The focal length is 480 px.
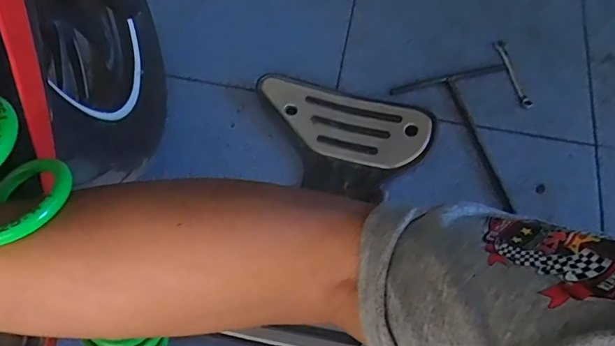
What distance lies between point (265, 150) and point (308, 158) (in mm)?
66

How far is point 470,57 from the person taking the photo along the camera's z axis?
86.8 cm

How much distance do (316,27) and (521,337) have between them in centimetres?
78.0

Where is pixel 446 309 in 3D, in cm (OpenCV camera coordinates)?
(5.2, 5.1, 17.9)

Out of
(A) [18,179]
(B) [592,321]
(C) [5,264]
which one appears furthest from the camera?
(A) [18,179]

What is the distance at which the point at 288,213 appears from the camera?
232mm

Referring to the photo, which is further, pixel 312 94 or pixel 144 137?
pixel 312 94

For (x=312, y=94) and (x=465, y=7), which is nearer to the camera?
(x=312, y=94)

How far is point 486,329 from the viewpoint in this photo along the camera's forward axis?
6.61 inches

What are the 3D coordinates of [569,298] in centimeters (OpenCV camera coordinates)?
(8.9, 4.3, 16.3)

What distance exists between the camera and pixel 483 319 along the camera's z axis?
0.17 meters

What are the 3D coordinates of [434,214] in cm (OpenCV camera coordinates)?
(5.8, 1.9, 21.9)

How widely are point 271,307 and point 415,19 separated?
825 millimetres

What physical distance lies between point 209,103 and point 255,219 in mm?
573

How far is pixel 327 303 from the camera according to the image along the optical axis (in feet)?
0.76

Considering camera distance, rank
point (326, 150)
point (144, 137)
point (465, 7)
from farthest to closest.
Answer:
point (465, 7)
point (326, 150)
point (144, 137)

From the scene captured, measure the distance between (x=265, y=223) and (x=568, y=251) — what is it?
0.415 feet

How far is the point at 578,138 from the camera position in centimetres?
71.6

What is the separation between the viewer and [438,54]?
91.1 cm

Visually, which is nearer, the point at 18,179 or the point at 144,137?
the point at 18,179

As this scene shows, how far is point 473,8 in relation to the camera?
0.81 metres

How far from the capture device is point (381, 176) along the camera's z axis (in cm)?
69.9

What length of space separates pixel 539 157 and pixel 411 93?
212 millimetres
